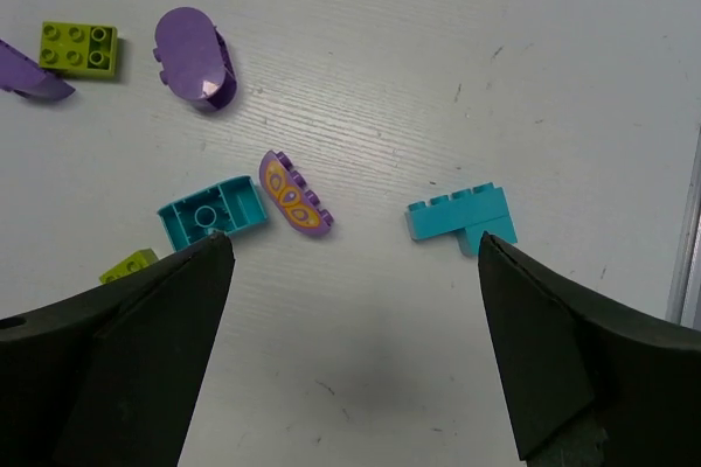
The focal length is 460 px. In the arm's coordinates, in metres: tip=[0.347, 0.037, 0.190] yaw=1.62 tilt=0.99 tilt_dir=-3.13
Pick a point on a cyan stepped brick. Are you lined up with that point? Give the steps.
Cyan stepped brick: at (464, 217)
Going straight down, the gripper lands at: (352, 242)
Gap right in the image ≈ 0.073 m
Gap up in the image ≈ 0.016 m
Image right, in the arm's axes = (cos(yaw), sin(yaw)) = (cos(1.62), sin(1.62)) = (-0.049, 0.999)
Image up, in the arm's axes = (-sin(yaw), cos(yaw)) = (-0.999, -0.049)
Move = gap right · image right + gap up · image up = 0.073 · (-0.049, 0.999) + 0.016 · (-0.999, -0.049) = (-0.020, 0.072) m
Target = tip + move = (0.347, 0.037) + (-0.020, 0.072) = (0.327, 0.109) m
Distance to move = √((-0.020)² + 0.072²) = 0.075 m
Lined up (within 0.02 m)? 0.075 ≥ 0.02, so no
